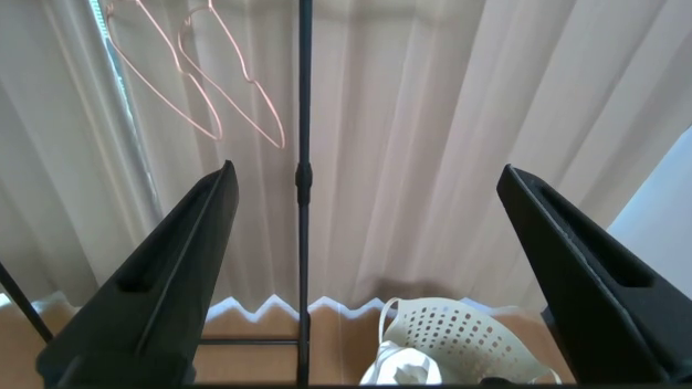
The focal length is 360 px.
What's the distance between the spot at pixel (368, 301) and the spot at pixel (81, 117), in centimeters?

They're about 110.4 cm apart.

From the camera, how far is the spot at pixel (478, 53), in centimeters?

Its depth is about 76.6 cm.

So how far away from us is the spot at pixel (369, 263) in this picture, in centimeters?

It's about 123.5 cm away.

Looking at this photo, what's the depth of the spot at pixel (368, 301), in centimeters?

The depth is 141.4 cm.

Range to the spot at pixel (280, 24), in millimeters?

Its depth is about 714 mm.

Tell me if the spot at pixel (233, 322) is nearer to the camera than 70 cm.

no

